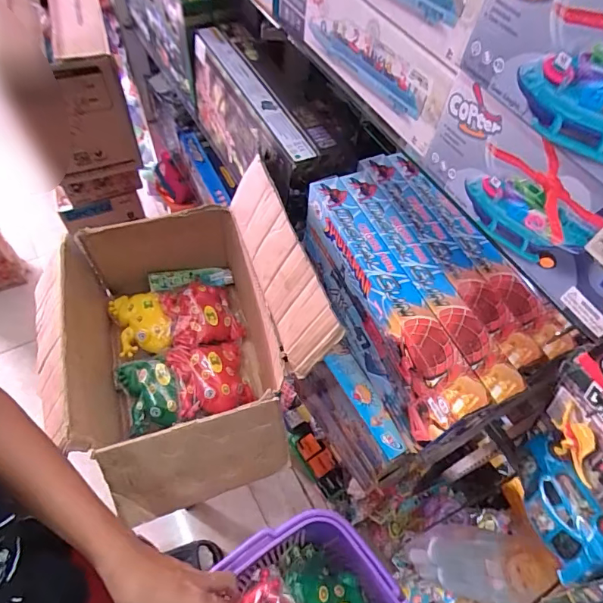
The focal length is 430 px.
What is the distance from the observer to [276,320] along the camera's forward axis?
0.711 m

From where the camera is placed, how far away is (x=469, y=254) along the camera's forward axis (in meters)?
0.620

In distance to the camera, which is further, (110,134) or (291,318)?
(110,134)

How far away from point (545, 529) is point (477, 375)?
0.583ft

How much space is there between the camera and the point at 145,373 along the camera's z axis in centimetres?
82.8

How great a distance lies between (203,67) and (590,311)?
0.849 meters

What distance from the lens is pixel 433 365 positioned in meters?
0.525

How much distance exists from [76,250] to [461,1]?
2.387 ft

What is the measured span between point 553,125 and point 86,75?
115.9cm

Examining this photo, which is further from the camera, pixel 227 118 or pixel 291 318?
pixel 227 118

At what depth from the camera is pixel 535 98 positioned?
0.277 m

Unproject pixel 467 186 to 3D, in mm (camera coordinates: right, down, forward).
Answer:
(140, -96, 362)

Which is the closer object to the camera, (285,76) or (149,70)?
(285,76)

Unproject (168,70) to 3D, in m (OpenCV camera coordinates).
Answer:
(-0.339, -0.588, 1.099)

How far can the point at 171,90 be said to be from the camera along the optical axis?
1.233 m

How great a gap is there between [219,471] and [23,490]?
0.282m

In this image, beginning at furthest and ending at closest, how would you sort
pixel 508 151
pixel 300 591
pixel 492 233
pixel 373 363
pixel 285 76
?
pixel 285 76 → pixel 373 363 → pixel 300 591 → pixel 492 233 → pixel 508 151

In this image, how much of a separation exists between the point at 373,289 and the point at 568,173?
0.326m

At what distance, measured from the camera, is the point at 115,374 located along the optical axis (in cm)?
85.6

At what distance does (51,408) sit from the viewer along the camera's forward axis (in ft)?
2.139

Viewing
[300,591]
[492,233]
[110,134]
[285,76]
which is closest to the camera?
[492,233]

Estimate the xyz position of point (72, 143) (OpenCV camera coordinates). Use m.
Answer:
(-0.648, -0.447, 1.220)

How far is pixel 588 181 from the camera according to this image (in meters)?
0.271
